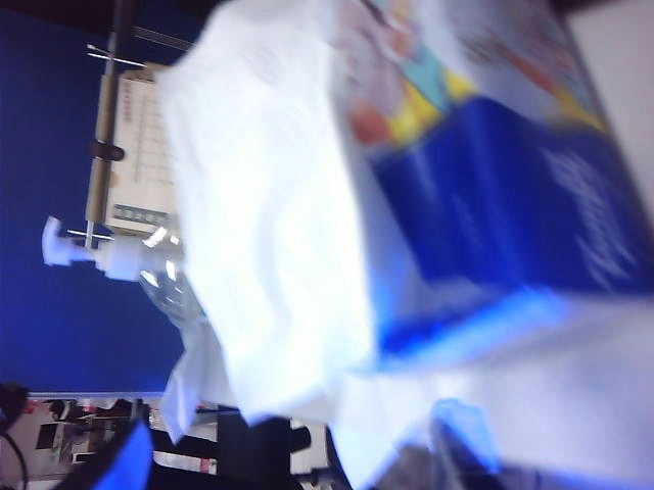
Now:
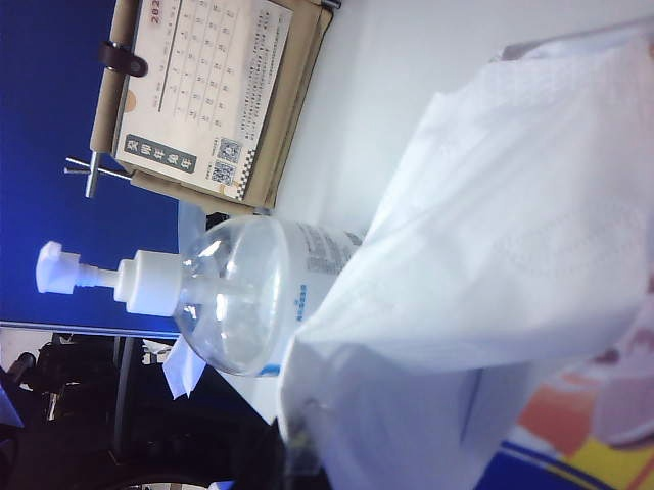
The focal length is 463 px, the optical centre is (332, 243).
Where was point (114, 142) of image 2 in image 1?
[104, 211]
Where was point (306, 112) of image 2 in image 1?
hidden
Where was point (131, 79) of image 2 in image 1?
[113, 163]
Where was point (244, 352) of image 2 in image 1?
[189, 295]
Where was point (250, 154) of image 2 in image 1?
hidden
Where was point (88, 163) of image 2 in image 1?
[84, 232]
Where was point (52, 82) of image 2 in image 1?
[58, 191]
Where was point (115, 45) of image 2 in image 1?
[100, 141]
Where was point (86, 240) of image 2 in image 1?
[90, 314]
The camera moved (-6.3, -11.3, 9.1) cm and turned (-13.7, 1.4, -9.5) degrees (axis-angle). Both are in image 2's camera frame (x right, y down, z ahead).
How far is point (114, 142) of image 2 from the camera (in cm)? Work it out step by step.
Match in image 1: (104, 211)
Lens distortion: small
Without the rotation = (104, 211) rotated by (13.7, -1.4, 9.5) degrees = (95, 53)
Disparity in y = 53 − 142 = -89 px
Pixels from centre = 53 − 243 = -190 px
Depth = (focal length × move down − pixels from centre × move ahead) ÷ disparity = (463 × (-11.3) − (-190) × 9.1) ÷ (-89) = (-5231.9 − (-1729)) ÷ (-89) = -3502.9 ÷ (-89) = 39.4 cm
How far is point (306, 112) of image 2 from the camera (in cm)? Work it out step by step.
Match in image 1: hidden, so can't triangulate
Depth ≈ 38.9 cm
